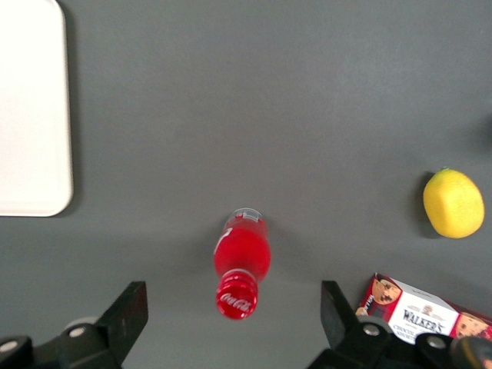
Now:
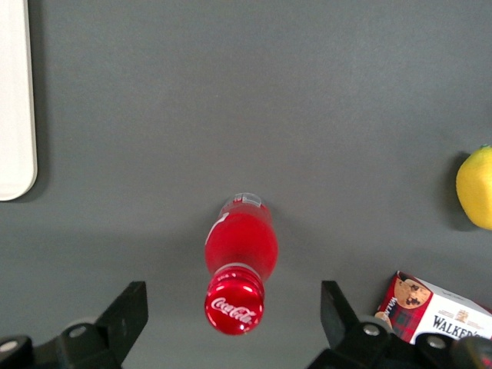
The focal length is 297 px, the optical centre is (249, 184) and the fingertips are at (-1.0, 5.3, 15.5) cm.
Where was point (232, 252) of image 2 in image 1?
[235, 260]
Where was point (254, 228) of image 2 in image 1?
[252, 241]
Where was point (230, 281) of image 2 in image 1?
[233, 282]
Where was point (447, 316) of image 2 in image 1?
[415, 310]
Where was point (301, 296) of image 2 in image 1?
[294, 294]
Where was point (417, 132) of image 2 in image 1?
[389, 155]
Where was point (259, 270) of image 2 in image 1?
[255, 273]
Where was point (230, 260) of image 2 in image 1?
[233, 267]
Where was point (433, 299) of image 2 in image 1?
[402, 296]
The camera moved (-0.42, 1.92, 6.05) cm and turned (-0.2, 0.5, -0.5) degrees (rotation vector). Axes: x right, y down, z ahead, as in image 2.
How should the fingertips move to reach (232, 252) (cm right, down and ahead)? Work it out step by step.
In image 1: (235, 260)
Lens distortion: small
Corrected for the turn = (235, 260) rotated by (0.2, -0.5, 0.5) degrees = (232, 259)
Parallax in y = 259 - 252 = 7 px, too small to triangulate
Estimated depth ~ 17.8 cm
Right of the camera = (x - centre x) * depth / focal length = (232 - 249) * 17.8 / 297 = -1.0 cm
Down from the camera = (y - centre y) * depth / focal length = (252 - 184) * 17.8 / 297 = 4.1 cm
Offset = (right, down, depth) - fingertips = (-1.0, 4.1, 17.8) - (-1.0, 5.3, 15.5) = (0.0, -1.2, 2.3) cm
Between the fingers? no
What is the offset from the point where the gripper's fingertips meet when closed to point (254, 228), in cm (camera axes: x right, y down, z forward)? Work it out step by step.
In image 1: (252, 241)
Lens distortion: small
Corrected for the turn = (252, 241) rotated by (0.2, -0.5, 0.5) degrees = (249, 240)
Parallax in y = 240 - 228 = 12 px
Pixels from centre = 240 - 184 = 56 px
Depth = (focal length * move down - pixels from centre * move ahead) / parallax = (297 * 1.92 - 56 * 6.05) / 12 = (570.24 - 338.8) / 12 = 231.44 / 12 = 19.3 cm
Right of the camera = (x - centre x) * depth / focal length = (254 - 249) * 19.3 / 297 = 0.3 cm
Down from the camera = (y - centre y) * depth / focal length = (228 - 184) * 19.3 / 297 = 2.9 cm
Offset = (right, down, depth) - fingertips = (0.3, 2.9, 19.3) - (-1.0, 5.3, 15.5) = (1.3, -2.4, 3.8) cm
Between the fingers? no
